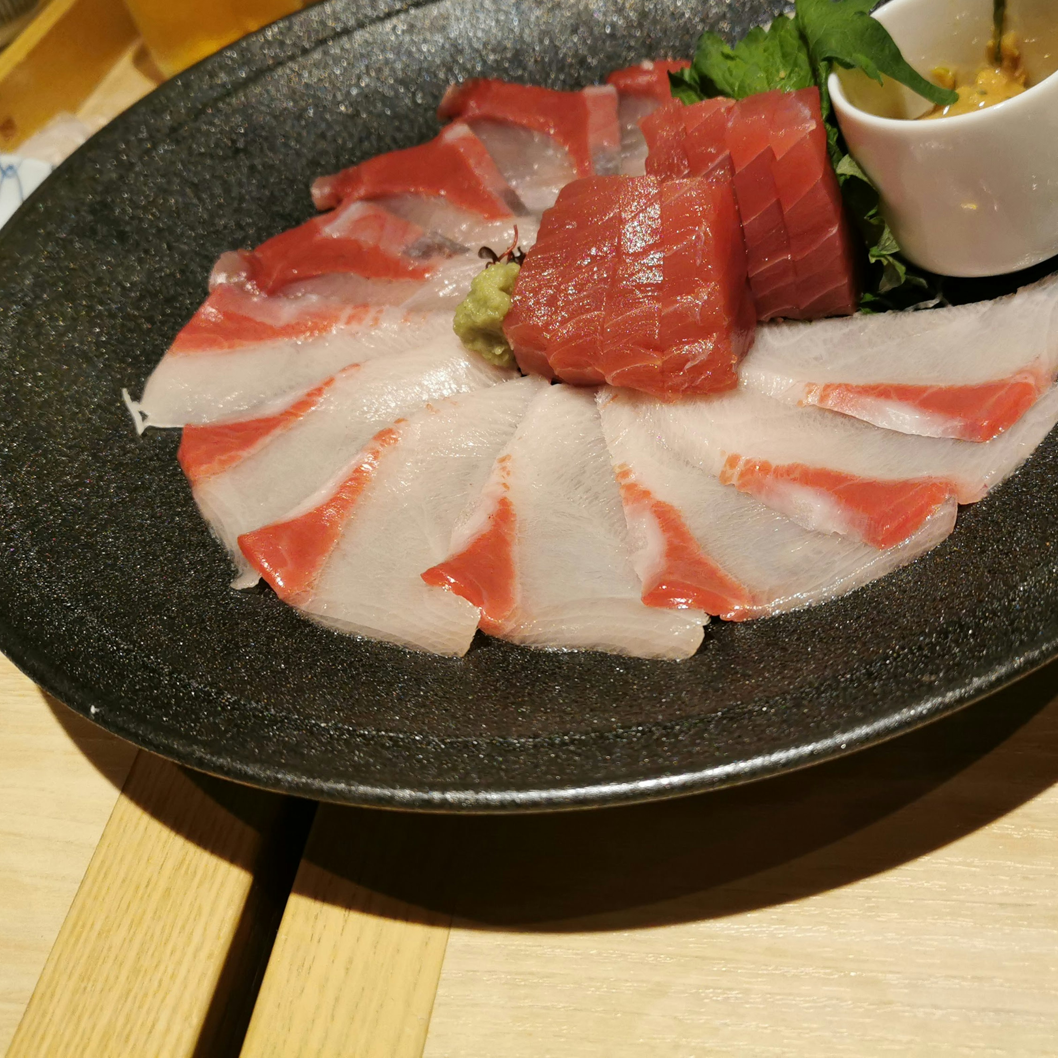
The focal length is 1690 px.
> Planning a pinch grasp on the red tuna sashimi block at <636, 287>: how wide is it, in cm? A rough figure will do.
5 centimetres.
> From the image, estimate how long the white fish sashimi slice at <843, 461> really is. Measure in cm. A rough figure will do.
8 centimetres.
